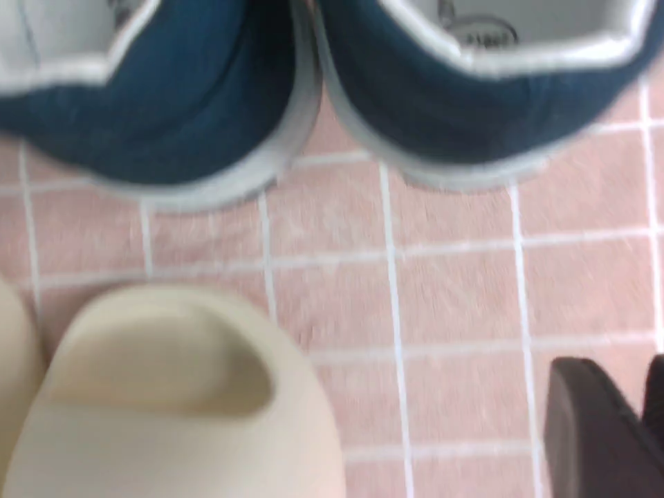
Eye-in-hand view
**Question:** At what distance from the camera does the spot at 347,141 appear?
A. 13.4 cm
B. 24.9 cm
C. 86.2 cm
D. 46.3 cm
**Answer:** B. 24.9 cm

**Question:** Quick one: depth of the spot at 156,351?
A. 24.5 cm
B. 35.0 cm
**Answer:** A. 24.5 cm

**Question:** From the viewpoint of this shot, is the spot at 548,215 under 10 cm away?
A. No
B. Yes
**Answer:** A. No

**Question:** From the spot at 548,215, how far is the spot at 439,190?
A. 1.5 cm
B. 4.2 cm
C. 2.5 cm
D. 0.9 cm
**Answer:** B. 4.2 cm

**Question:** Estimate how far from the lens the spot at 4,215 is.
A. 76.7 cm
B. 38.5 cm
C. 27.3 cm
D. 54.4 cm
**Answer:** C. 27.3 cm

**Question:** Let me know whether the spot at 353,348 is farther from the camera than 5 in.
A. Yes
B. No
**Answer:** A. Yes

